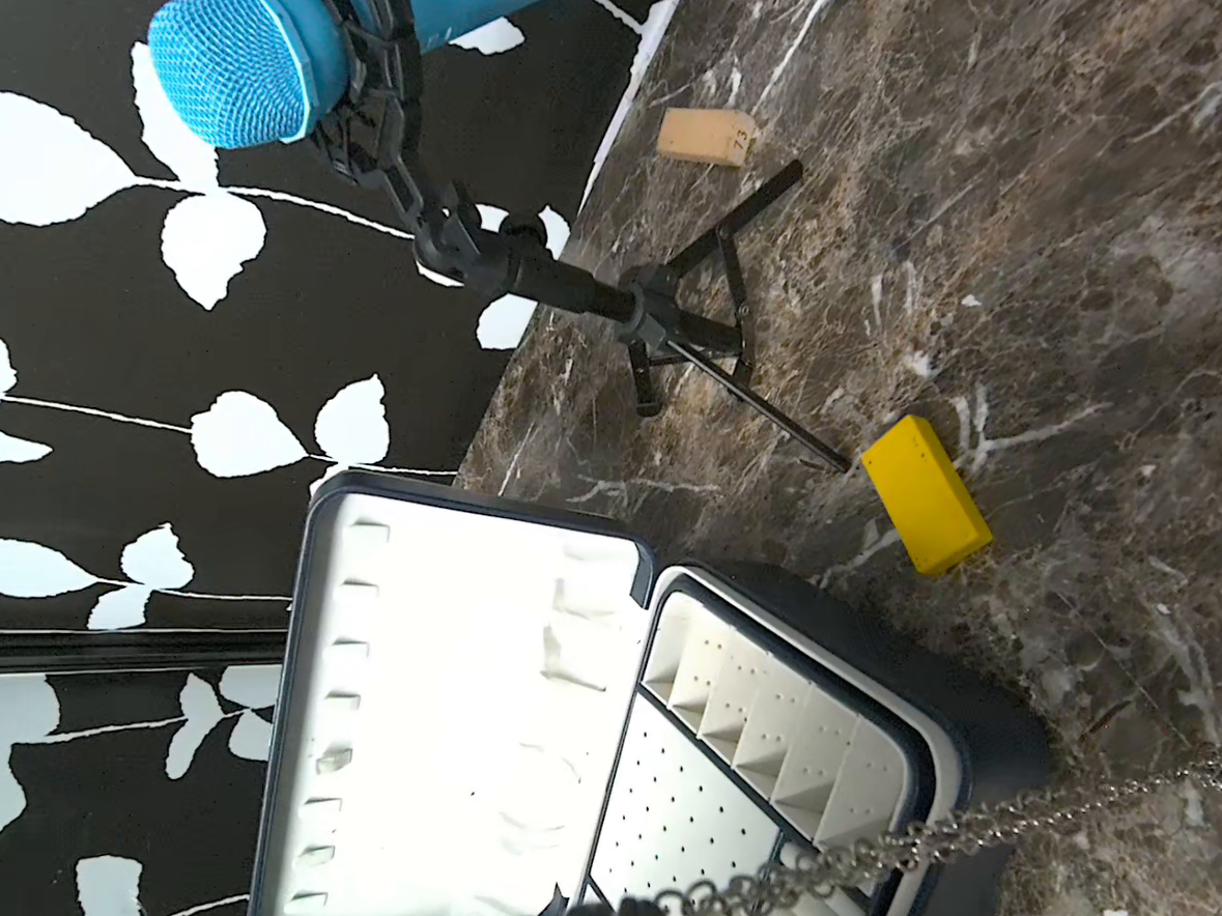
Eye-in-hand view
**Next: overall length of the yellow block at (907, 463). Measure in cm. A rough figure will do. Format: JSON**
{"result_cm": 6}

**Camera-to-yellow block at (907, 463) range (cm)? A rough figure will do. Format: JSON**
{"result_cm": 30}

